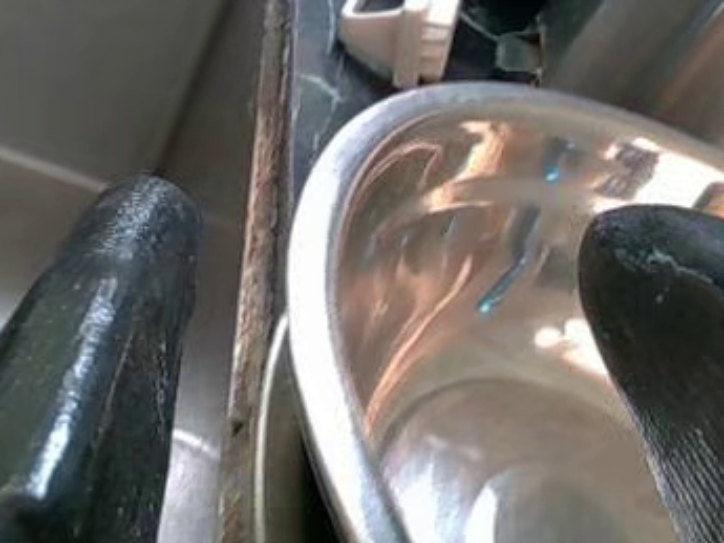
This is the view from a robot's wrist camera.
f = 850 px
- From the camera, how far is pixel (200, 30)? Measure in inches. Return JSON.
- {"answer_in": 17.0}
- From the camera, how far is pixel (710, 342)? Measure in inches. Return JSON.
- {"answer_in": 3.1}
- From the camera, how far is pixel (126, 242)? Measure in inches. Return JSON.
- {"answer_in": 3.2}
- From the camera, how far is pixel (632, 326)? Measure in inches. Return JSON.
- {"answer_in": 3.7}
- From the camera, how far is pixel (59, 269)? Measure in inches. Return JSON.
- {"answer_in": 3.0}
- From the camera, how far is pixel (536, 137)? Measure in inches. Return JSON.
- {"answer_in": 6.2}
